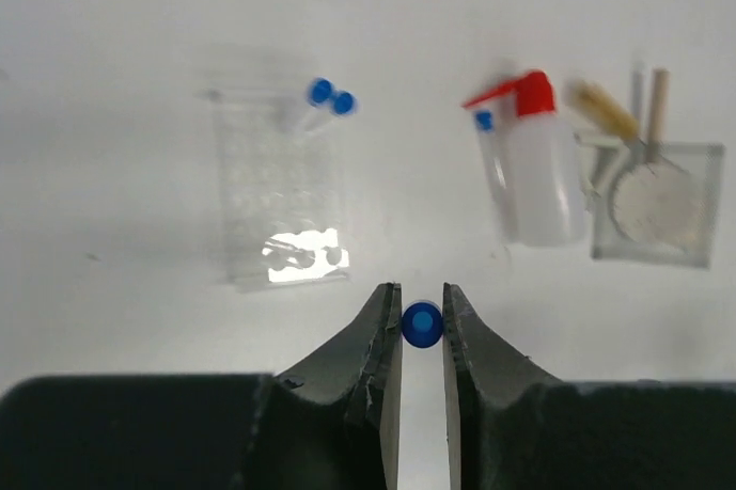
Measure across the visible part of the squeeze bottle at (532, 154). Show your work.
Real span: about 14.8 cm
Opposite edges: (503, 83), (569, 243)
Apparent span = sqrt((569 - 503)^2 + (243 - 83)^2) = 173 px
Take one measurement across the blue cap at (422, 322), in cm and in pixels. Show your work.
Real span: about 1.3 cm
Opposite edges: (422, 301), (422, 347)
Apparent span = 347 - 301 = 46 px
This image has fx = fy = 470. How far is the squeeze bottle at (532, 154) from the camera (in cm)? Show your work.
Depth = focal length * real span / apparent span = 470 * 14.8 / 173 = 40.2 cm
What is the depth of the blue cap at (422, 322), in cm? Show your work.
Depth = focal length * real span / apparent span = 470 * 1.3 / 46 = 13.3 cm
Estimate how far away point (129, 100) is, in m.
0.29
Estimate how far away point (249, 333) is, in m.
0.33
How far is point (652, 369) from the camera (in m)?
0.53
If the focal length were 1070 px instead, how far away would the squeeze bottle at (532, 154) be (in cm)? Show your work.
Depth = focal length * real span / apparent span = 1070 * 14.8 / 173 = 91.5 cm
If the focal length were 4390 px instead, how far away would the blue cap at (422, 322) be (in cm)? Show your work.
Depth = focal length * real span / apparent span = 4390 * 1.3 / 46 = 124.1 cm
